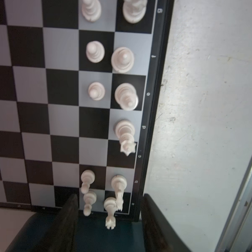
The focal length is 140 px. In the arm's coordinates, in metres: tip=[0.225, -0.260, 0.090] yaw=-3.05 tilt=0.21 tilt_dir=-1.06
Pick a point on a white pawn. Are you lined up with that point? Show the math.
White pawn: pixel (89, 199)
Going straight down, the gripper lands at: (111, 156)
Error right in the image ≈ -0.025 m
Error up in the image ≈ -0.050 m
Image right, in the arm's axes = (cos(yaw), sin(yaw)) = (cos(-3.05), sin(-3.05)) = (-0.996, -0.091)
Image up, in the arm's axes = (-sin(yaw), cos(yaw)) = (0.091, -0.996)
Move = error right × image right + error up × image up = -0.025 × (-0.996, -0.091) + (-0.050) × (0.091, -0.996) = (0.020, 0.052) m
Goal = tip + move = (0.225, -0.260) + (0.020, 0.052) = (0.245, -0.208) m
Length of the move = √(0.020² + 0.052²) = 0.056 m
Lined up (within 0.02 m)? 0.056 ≥ 0.02, so no
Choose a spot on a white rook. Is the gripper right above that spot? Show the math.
White rook: pixel (109, 207)
Going straight down, the gripper lands at: (111, 156)
Error right in the image ≈ -0.001 m
Error up in the image ≈ -0.059 m
Image right, in the arm's axes = (cos(yaw), sin(yaw)) = (cos(-3.05), sin(-3.05)) = (-0.996, -0.091)
Image up, in the arm's axes = (-sin(yaw), cos(yaw)) = (0.091, -0.996)
Move = error right × image right + error up × image up = -0.001 × (-0.996, -0.091) + (-0.059) × (0.091, -0.996) = (-0.004, 0.059) m
Goal = tip + move = (0.225, -0.260) + (-0.004, 0.059) = (0.221, -0.201) m
Length of the move = √((-0.004)² + 0.059²) = 0.059 m
Lined up (within 0.02 m)? 0.059 ≥ 0.02, so no
